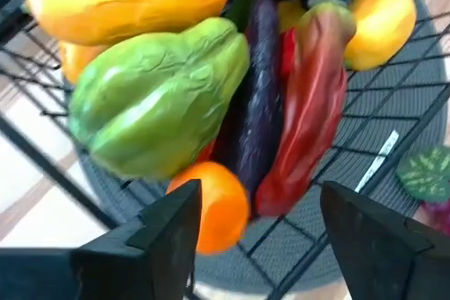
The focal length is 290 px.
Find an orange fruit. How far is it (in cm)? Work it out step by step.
Location: (216, 203)
Endpoints: (192, 164), (233, 245)
Span in the image = sqrt((233 - 192)^2 + (245 - 164)^2) = 91 px
Actual span: about 4.4 cm
Depth = focal length * actual span / span in the image = 290 * 4.4 / 91 = 14.0 cm
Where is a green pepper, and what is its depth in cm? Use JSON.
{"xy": [156, 98], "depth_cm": 11.3}
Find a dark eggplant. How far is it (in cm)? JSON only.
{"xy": [257, 116], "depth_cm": 16.5}
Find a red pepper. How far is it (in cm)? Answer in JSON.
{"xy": [304, 107], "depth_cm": 14.5}
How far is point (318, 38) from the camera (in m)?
0.154
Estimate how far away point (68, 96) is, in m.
0.221
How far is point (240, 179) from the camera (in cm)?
15.7
